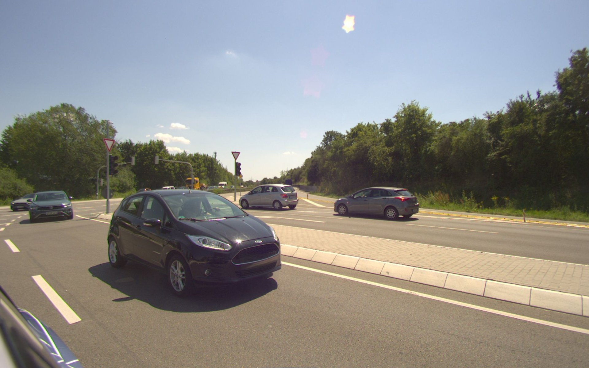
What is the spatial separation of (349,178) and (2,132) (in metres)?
67.6

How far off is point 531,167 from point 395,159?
13.3 m

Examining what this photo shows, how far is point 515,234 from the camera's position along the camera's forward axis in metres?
9.47

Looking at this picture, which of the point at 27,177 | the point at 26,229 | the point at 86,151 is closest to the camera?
the point at 26,229

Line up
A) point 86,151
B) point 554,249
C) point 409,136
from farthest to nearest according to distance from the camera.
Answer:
point 86,151 > point 409,136 > point 554,249

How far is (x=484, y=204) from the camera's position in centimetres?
2417

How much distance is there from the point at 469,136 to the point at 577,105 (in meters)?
7.02

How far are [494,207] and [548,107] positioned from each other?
8121mm

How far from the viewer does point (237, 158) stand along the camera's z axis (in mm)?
26369

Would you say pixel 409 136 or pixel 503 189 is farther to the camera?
pixel 409 136

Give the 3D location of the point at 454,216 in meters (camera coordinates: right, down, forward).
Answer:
(8.09, 1.63, 15.07)

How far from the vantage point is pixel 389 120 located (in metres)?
36.5

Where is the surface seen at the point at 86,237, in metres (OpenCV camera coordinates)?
(-6.24, 1.63, 9.40)

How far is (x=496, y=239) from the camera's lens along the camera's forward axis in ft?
27.4

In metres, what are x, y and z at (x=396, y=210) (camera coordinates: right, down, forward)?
(4.73, 1.19, 13.60)

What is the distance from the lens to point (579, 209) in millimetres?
18451

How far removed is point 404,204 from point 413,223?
1.48 meters

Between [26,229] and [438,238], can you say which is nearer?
[438,238]

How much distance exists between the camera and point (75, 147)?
49726 mm

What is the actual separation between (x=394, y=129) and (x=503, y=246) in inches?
1085

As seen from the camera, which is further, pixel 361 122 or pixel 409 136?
pixel 361 122

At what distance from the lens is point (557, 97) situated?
2213cm

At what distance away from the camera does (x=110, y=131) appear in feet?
206
